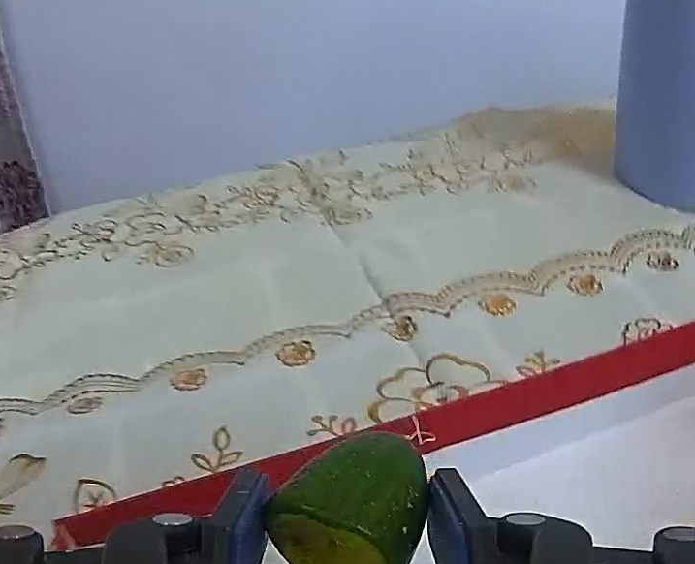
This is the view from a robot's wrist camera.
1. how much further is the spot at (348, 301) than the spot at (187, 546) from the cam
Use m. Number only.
0.286
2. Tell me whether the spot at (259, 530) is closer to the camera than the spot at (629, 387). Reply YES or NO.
YES
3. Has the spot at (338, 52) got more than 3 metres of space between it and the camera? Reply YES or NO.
NO
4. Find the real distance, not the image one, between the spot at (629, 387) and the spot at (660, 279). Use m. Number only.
0.127
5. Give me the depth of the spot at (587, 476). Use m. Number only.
0.252
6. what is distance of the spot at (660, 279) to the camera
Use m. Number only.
0.372
